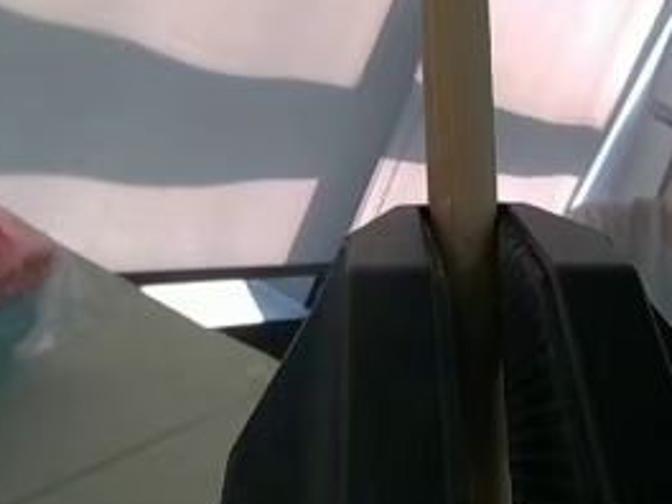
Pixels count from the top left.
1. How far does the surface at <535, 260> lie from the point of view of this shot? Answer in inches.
3.2 inches
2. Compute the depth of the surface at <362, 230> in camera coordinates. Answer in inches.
3.5 inches
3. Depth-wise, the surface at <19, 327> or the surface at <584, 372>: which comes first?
the surface at <584, 372>
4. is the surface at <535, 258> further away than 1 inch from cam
yes
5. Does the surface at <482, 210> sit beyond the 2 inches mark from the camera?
yes
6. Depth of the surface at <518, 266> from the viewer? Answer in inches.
3.2 inches
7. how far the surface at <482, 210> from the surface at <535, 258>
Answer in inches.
0.5 inches
